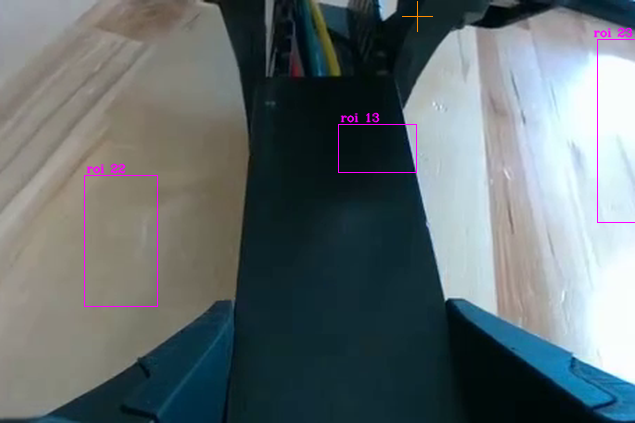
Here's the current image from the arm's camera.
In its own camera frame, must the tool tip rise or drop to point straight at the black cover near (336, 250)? up
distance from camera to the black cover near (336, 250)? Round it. approximately 4 inches
